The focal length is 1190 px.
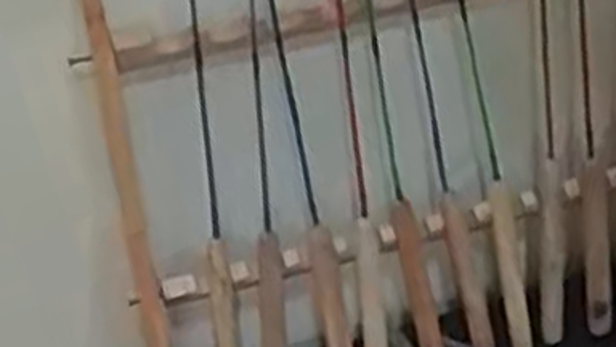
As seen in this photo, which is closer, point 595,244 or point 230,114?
point 230,114

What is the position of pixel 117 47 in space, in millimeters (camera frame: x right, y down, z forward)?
(-132, -88, 845)

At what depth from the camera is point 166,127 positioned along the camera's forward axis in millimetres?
887

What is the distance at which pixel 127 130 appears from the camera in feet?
2.916

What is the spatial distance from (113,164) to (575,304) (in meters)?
0.407

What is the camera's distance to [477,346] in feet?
3.272

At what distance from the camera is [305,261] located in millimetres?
920

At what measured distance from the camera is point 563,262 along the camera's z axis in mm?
996

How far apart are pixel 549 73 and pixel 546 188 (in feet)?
0.317

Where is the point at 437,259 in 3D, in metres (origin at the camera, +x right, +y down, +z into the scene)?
(0.120, 0.080, 1.104)

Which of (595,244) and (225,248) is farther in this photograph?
(595,244)

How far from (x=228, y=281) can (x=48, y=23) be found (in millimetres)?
238

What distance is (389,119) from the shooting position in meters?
0.910

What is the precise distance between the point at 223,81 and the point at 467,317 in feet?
0.995

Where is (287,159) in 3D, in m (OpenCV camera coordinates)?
(-0.015, -0.011, 0.925)

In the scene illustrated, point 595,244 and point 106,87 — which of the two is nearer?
point 106,87

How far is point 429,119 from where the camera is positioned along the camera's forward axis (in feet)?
3.010

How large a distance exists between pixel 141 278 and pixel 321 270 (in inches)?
5.46

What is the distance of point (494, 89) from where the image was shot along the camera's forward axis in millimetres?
929

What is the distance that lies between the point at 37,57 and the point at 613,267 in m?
0.507

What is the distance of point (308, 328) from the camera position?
1053 millimetres
